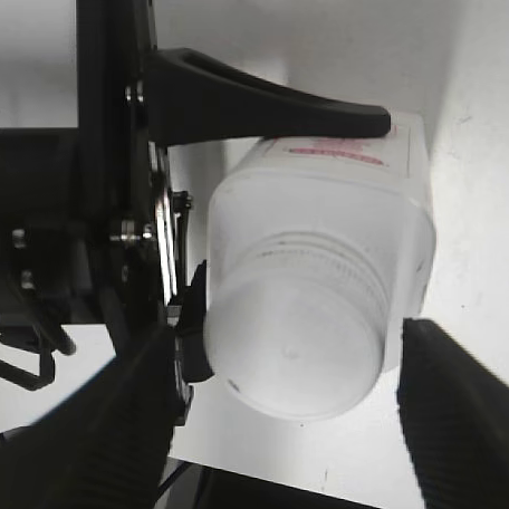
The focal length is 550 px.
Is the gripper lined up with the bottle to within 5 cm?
yes

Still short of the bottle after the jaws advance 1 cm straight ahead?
yes

